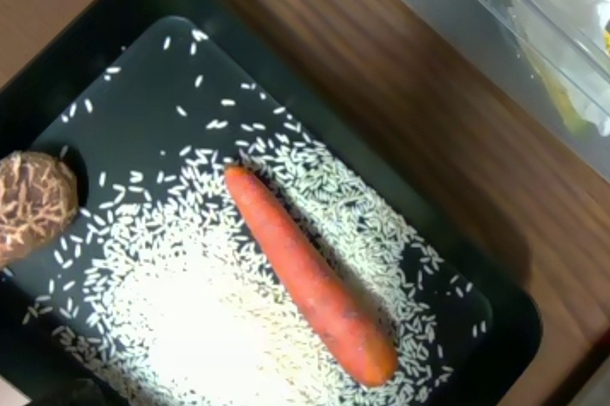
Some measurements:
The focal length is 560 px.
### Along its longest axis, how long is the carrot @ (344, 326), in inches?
5.3 inches

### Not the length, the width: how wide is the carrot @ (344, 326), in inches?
0.9 inches

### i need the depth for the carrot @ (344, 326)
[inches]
10.9 inches

